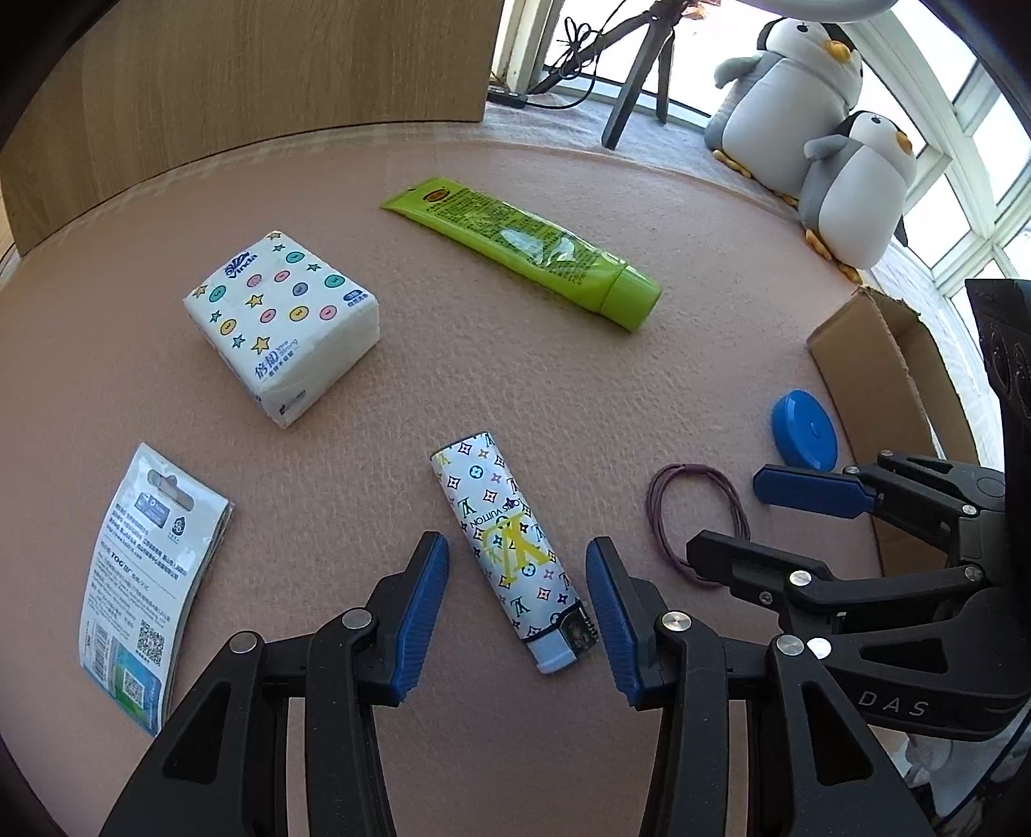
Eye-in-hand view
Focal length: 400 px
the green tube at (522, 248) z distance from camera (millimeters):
171
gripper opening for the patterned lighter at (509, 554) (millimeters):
22
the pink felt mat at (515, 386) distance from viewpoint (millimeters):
154
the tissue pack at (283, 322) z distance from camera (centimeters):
11.3
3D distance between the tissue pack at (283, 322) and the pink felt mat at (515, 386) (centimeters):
9.0
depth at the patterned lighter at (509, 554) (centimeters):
11.7
